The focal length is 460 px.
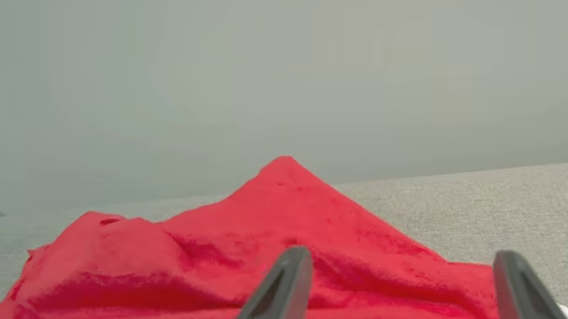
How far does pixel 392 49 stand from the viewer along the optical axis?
53.0 centimetres

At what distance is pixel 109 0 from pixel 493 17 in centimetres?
43.8

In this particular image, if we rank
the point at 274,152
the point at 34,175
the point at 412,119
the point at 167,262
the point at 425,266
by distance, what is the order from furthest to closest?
the point at 34,175 → the point at 274,152 → the point at 412,119 → the point at 167,262 → the point at 425,266

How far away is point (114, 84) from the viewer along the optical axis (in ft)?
2.159

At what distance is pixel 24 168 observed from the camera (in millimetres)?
775

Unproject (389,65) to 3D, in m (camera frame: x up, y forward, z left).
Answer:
(0.110, 0.539, -0.122)

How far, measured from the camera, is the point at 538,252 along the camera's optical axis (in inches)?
10.07

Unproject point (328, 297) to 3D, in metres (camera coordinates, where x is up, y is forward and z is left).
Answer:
(-0.076, 0.246, -0.024)

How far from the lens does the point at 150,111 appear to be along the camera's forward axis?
2.177 feet

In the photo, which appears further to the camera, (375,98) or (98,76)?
(98,76)

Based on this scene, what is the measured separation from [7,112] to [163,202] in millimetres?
389

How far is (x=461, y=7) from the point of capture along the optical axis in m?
0.488

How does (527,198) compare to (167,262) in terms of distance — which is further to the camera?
(527,198)

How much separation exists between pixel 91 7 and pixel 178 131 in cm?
16.9

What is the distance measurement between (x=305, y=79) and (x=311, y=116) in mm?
47

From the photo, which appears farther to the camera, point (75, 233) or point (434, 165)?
point (434, 165)

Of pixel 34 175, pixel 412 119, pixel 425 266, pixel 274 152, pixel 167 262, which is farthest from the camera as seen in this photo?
pixel 34 175

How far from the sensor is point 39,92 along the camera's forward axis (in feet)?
2.293

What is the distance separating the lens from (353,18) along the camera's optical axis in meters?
0.529

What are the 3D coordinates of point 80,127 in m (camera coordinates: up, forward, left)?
(0.039, 0.709, 0.273)

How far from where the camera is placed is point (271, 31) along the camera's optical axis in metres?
0.565

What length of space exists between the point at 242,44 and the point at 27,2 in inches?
10.41

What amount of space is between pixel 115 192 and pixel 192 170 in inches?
5.40
